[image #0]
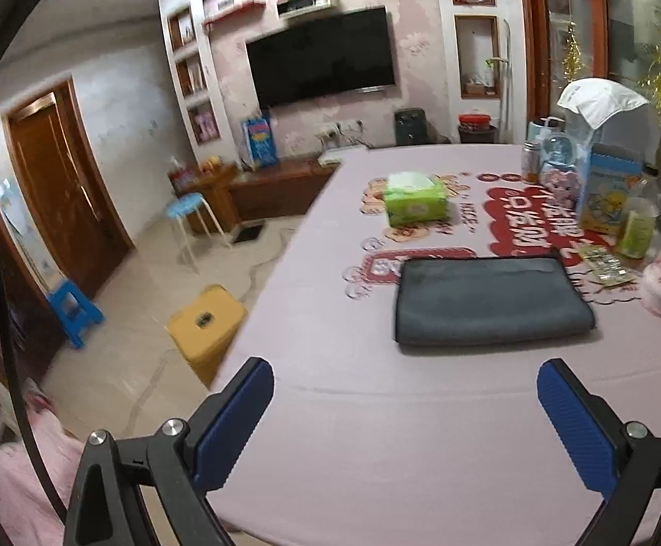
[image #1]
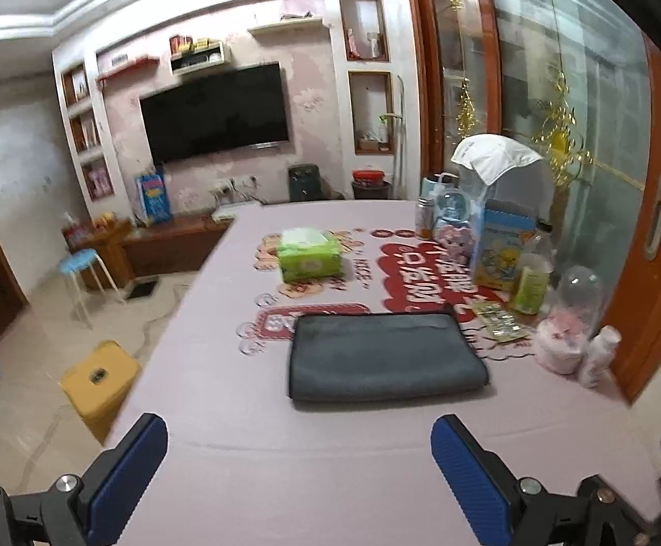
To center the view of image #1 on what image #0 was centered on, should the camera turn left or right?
Left
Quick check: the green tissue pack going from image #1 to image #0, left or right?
Right
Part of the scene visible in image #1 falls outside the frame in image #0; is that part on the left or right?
Right
